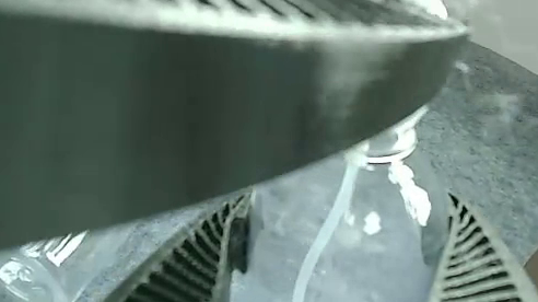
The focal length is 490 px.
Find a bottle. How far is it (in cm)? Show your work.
Pixel: (338, 277)
Edge pixels: (250, 239), (446, 239)
Apparent span = 446 - 250 = 196 px
True span ≈ 4.0 cm
Distance from the camera = focal length * true span / apparent span = 490 * 4.0 / 196 = 10.0 cm
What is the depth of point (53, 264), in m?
0.206
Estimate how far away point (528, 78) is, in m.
0.436
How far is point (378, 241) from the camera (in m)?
0.090
